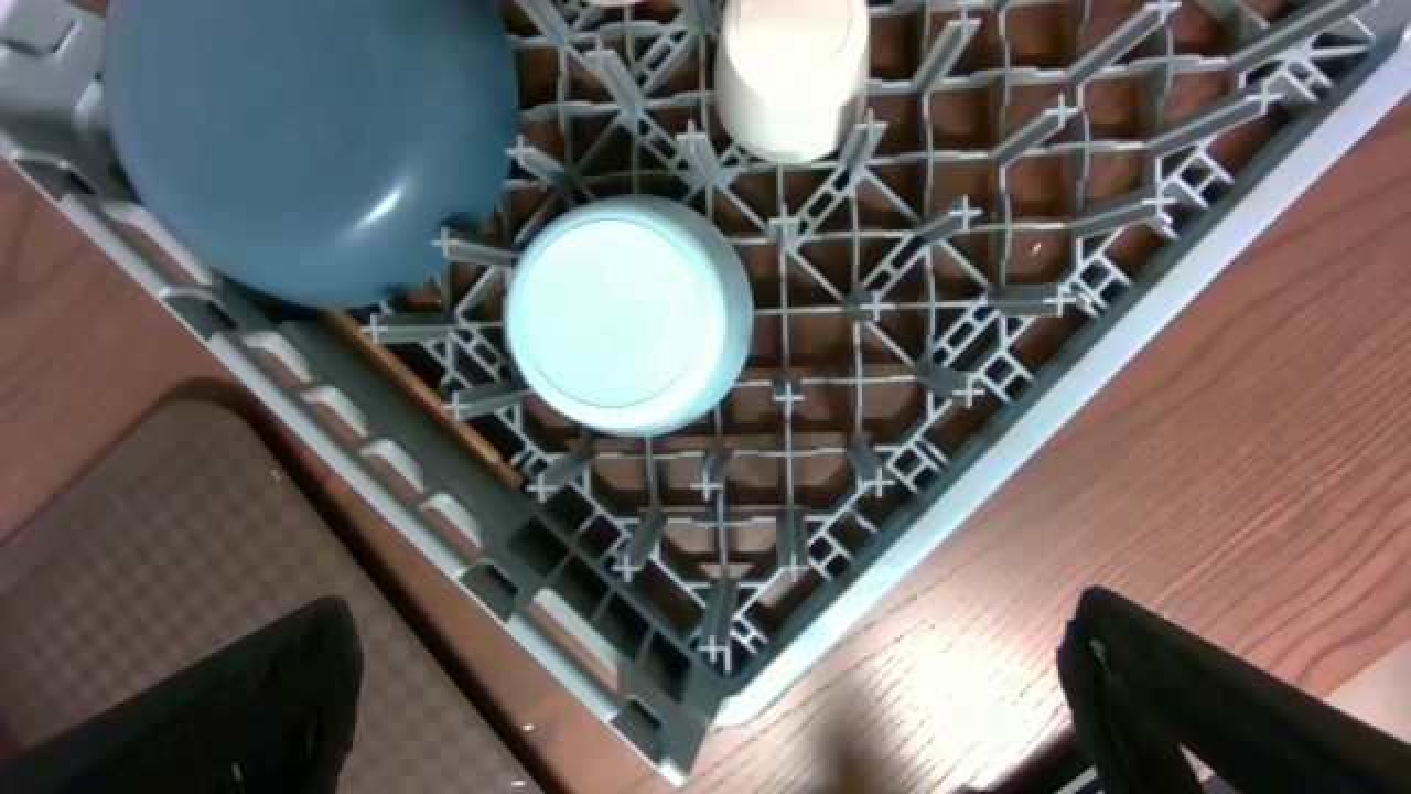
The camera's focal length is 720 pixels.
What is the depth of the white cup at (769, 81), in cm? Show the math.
Real size ≈ 6.3 cm
Endpoints: (715, 81), (865, 81)
Apparent size = 865 - 715 = 150 px
Depth = focal length × real size / apparent size = 720 × 6.3 / 150 = 30.2 cm
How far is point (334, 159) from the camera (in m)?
0.311
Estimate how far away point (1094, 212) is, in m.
0.357
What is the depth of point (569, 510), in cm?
41.6
